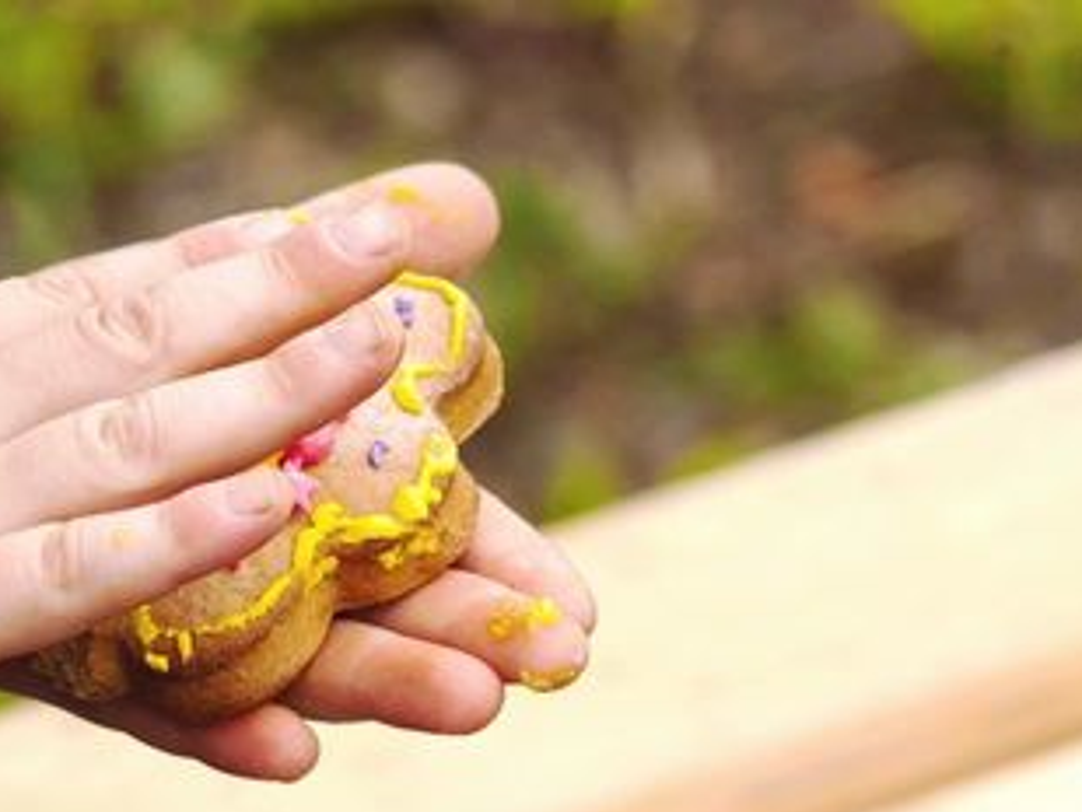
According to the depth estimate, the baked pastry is 711 mm from the camera.
